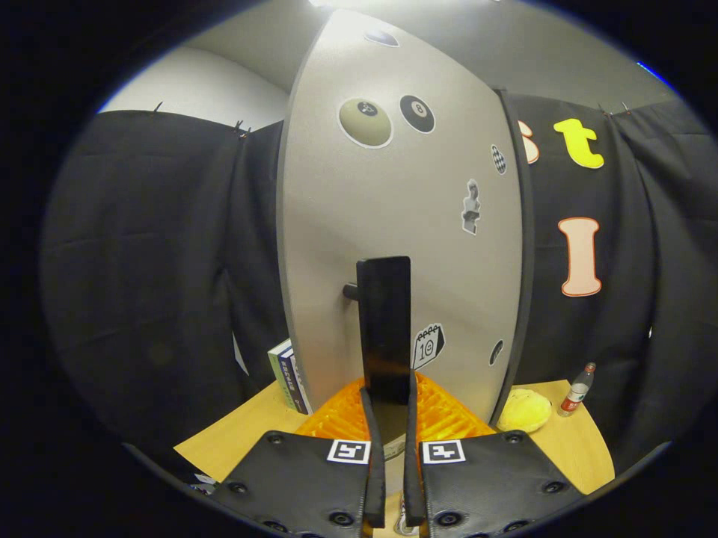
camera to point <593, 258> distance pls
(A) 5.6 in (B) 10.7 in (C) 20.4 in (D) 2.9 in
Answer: C
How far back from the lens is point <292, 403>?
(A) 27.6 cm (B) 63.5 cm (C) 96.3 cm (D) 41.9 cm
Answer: B
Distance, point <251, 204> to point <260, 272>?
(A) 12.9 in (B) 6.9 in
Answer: A
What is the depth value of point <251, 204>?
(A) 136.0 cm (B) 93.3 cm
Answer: B
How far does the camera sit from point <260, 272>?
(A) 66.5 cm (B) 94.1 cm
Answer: B
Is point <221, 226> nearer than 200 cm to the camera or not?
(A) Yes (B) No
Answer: A
